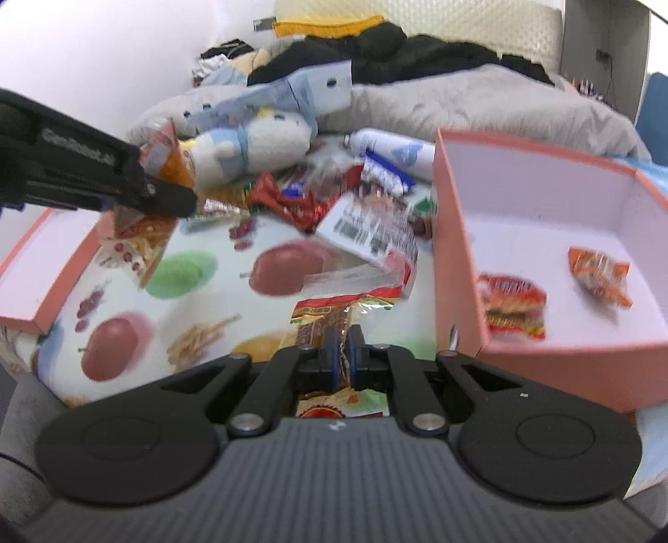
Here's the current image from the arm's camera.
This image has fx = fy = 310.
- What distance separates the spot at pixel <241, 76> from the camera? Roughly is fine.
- About 113 cm.
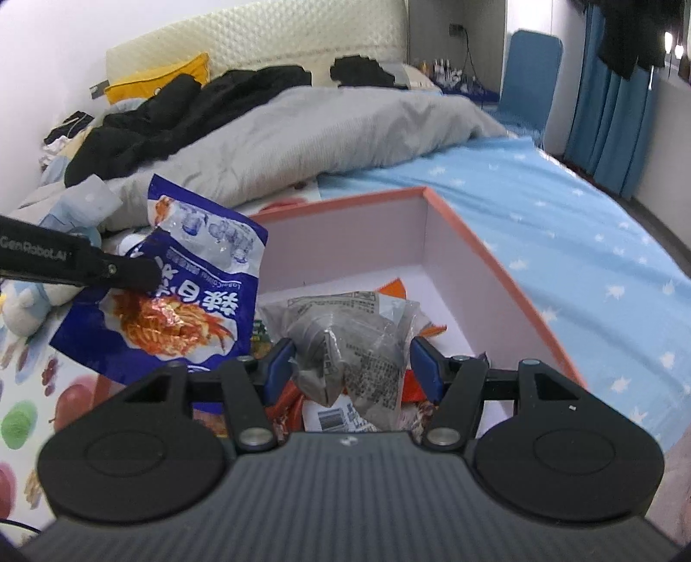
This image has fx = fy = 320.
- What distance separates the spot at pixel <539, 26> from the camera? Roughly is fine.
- About 119 cm.
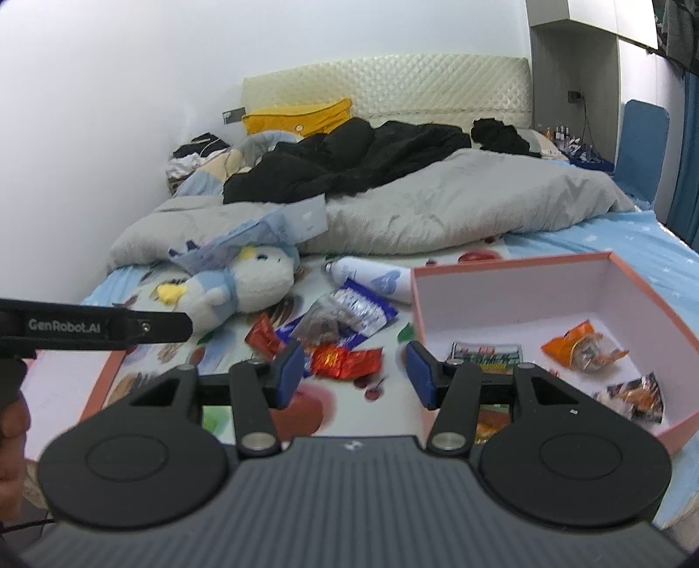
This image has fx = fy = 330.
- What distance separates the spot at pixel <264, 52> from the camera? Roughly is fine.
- About 166 cm.
